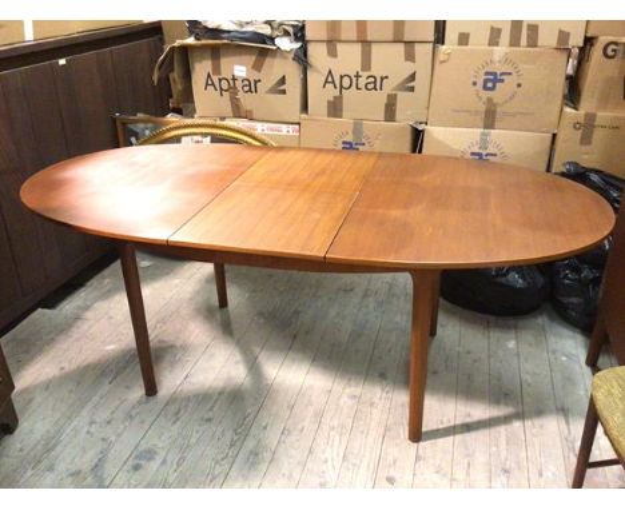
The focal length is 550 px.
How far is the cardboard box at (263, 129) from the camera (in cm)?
262.9
